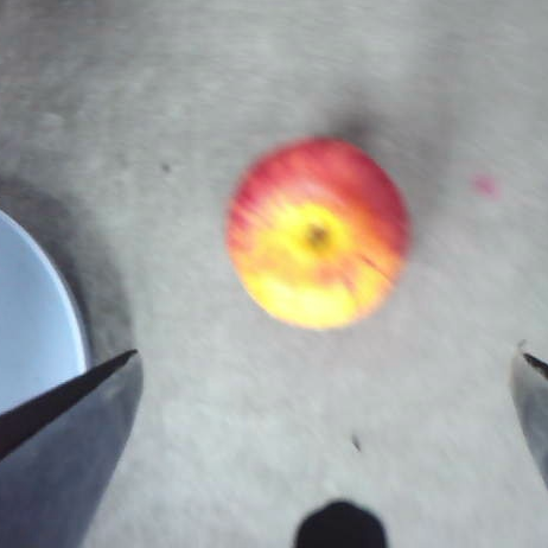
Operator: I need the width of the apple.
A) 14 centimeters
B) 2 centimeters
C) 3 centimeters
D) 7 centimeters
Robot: D
